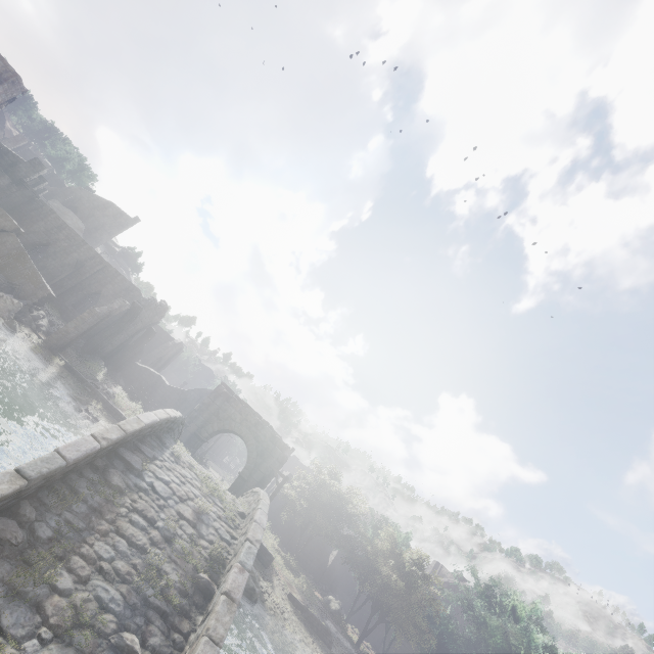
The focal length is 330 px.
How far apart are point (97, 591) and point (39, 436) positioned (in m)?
13.8

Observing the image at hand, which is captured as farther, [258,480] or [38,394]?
[258,480]

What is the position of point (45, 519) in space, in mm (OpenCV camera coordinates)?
(-4429, 3030, 5145)

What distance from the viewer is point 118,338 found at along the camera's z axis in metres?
28.8

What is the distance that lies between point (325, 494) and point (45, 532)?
26815 millimetres

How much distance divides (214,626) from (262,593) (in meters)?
17.0

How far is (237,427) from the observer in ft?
78.3

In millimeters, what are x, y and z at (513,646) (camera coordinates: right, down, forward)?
(15149, 25940, 26562)

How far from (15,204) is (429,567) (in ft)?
235

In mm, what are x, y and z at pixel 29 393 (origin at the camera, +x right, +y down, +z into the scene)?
(-15614, 3508, 17141)

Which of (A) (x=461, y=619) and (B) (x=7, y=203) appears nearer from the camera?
(B) (x=7, y=203)

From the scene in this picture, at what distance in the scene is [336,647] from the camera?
833 inches

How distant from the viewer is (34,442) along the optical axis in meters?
14.1

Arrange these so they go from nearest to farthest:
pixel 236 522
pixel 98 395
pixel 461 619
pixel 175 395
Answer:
pixel 236 522 < pixel 98 395 < pixel 175 395 < pixel 461 619

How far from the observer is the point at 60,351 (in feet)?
76.0

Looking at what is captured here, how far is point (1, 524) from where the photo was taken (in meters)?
4.64

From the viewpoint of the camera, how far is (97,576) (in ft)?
16.5

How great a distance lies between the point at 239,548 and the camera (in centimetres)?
715

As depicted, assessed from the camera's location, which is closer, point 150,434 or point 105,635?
point 105,635

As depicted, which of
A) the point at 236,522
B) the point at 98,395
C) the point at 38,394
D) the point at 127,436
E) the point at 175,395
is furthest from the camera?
the point at 175,395

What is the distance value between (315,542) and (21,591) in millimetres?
39641

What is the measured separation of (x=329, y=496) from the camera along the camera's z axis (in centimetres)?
2995

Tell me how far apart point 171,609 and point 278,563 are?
22.9m
